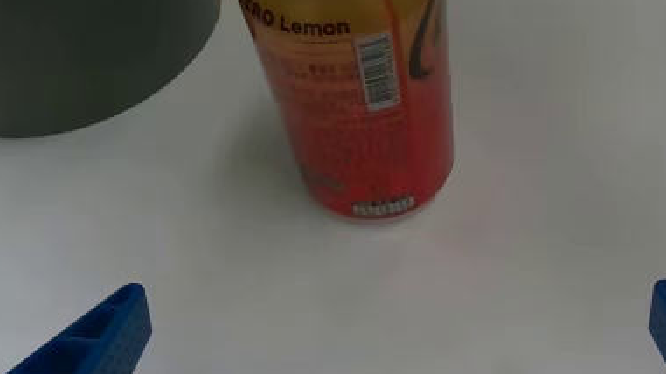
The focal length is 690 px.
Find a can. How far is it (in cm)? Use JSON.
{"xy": [345, 4], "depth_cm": 19.5}
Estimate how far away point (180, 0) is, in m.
0.33
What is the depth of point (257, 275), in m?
0.27
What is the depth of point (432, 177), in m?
0.27
